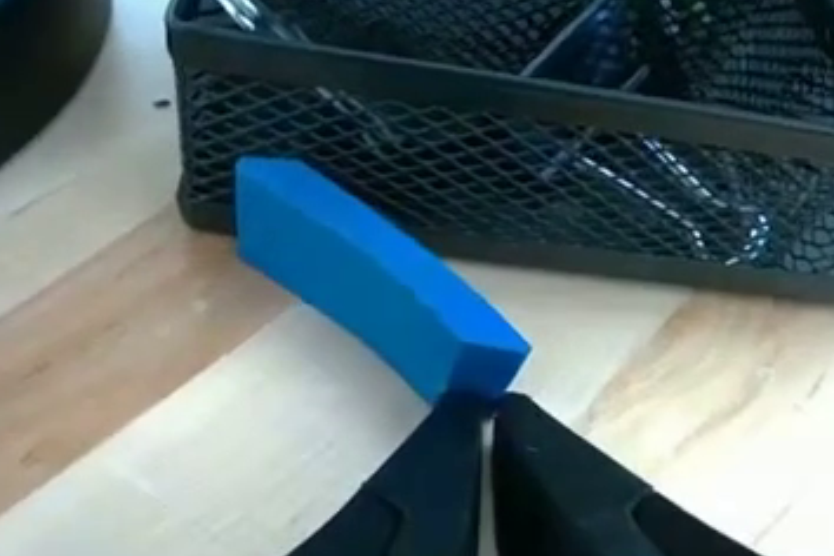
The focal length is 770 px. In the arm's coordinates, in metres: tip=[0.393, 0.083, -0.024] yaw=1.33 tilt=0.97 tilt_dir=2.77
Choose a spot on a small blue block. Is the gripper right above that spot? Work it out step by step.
Small blue block: pixel (470, 361)
Going straight down, the gripper lands at: (490, 434)
Error right in the image: about -0.007 m
Error up in the image: about 0.000 m
Image right, in the arm's axes = (cos(yaw), sin(yaw)) = (cos(1.33), sin(1.33)) = (0.238, 0.971)
Image up, in the arm's axes = (-sin(yaw), cos(yaw)) = (-0.971, 0.238)
Move = error right * image right + error up * image up = -0.007 * (0.238, 0.971) + 0.000 * (-0.971, 0.238) = (-0.002, -0.007) m
Target = tip + move = (0.393, 0.083) + (-0.002, -0.007) = (0.391, 0.076) m
Distance to move = sqrt((-0.002)^2 + (-0.007)^2) = 0.007 m
Lined up (within 0.02 m)? 0.007 < 0.02, so yes
